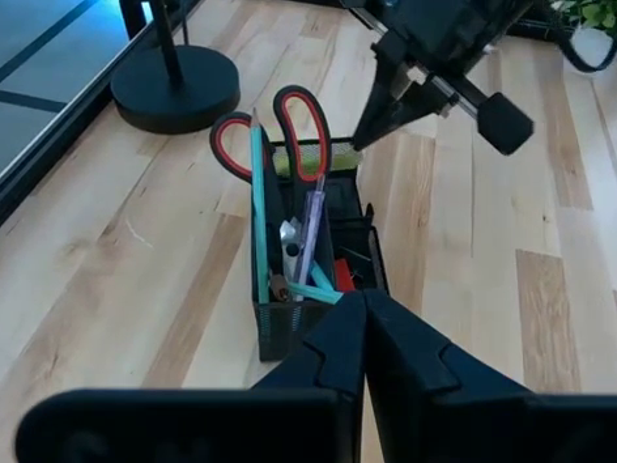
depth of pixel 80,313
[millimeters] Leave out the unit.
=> 357
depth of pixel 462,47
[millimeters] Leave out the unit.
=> 279
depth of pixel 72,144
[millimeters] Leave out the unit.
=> 481
